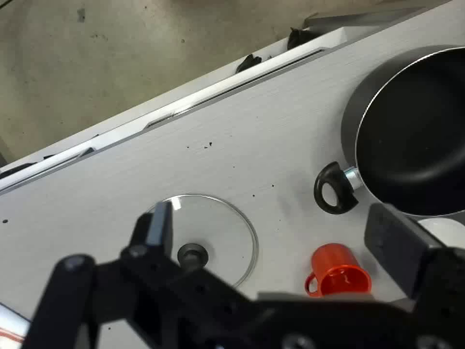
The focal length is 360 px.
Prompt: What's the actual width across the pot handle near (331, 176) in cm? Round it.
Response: 6 cm

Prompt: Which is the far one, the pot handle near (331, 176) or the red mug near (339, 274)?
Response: the red mug

